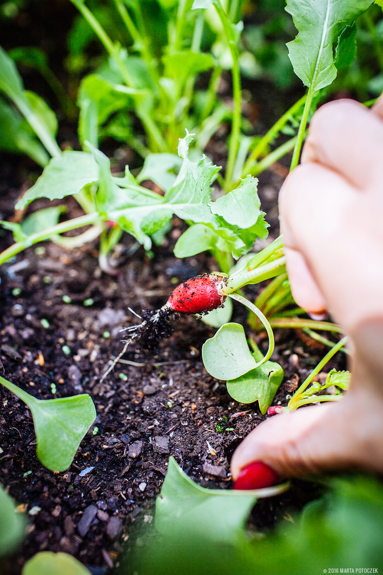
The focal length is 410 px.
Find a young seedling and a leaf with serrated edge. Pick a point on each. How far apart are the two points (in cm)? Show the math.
Young seedling: at (317, 386), depth ~ 14.1 cm
Leaf with serrated edge: at (62, 177), depth ~ 16.1 cm
Gap in the image plane ~ 12.1 cm
Depth gap = 16.1 - 14.1 = 2.0 cm
Straight-line distance = sqrt(gap in the image plane**2 + depth gap**2) = sqrt(12.1**2 + 2.0**2) = 12.3 cm
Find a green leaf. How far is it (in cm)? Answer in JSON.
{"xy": [200, 509], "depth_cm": 11.4}
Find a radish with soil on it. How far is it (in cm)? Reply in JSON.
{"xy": [190, 303], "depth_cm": 16.4}
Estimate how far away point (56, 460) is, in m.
0.13
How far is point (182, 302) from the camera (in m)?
0.17
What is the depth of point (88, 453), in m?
0.15
